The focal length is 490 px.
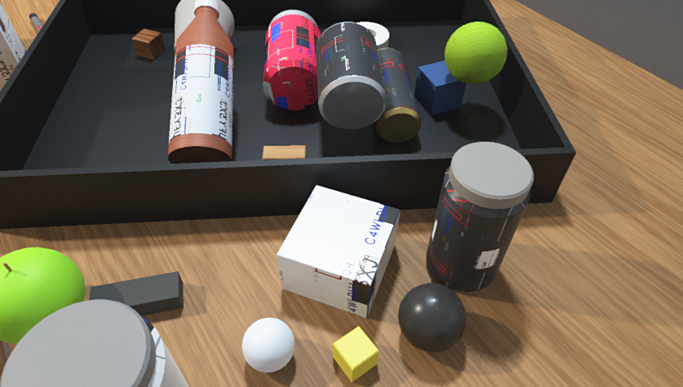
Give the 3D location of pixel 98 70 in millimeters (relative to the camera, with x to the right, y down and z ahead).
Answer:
(-343, -174, 696)

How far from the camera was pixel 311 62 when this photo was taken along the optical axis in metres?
0.592

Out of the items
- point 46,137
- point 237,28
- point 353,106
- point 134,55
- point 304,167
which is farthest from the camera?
point 237,28

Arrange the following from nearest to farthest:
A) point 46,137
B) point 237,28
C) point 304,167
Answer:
point 304,167 → point 46,137 → point 237,28

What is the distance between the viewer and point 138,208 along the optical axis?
1.643 feet

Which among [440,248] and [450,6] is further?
[450,6]

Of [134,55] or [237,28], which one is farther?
[237,28]

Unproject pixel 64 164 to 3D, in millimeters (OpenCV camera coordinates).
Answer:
(-320, -34, 570)

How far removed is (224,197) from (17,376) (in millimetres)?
261

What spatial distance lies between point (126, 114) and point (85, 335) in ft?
1.380

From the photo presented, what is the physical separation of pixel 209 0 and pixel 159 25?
218mm

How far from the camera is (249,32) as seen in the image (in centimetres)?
76.9

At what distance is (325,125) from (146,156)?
0.217 metres

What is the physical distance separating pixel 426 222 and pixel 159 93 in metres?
0.399

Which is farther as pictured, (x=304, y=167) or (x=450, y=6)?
(x=450, y=6)

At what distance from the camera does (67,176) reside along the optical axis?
0.461 meters

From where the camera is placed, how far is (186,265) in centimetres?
48.2

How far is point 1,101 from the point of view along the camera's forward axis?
531mm

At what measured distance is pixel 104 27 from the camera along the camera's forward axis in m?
0.767

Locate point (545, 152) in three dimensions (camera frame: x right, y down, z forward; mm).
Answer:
(201, -40, 486)

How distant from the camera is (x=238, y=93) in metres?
0.664

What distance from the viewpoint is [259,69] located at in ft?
2.302

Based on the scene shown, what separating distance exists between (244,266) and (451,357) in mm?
210
